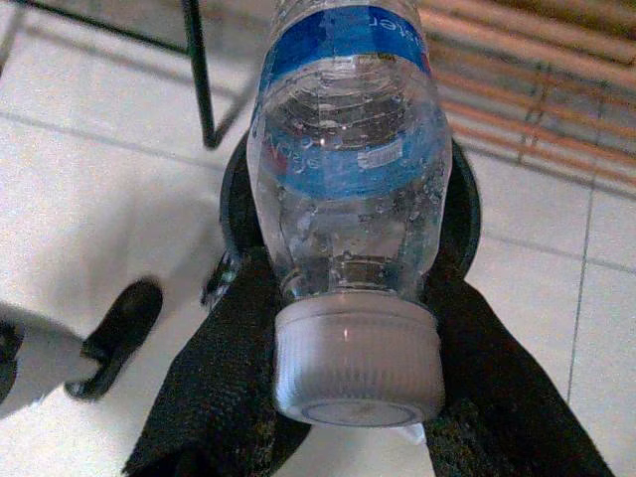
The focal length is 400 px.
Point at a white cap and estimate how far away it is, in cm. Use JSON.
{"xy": [355, 363], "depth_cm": 5.9}
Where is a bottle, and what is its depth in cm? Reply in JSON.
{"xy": [348, 149], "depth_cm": 8.1}
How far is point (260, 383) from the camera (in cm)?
6.0
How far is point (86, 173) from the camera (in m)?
0.628
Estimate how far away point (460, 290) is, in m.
0.075
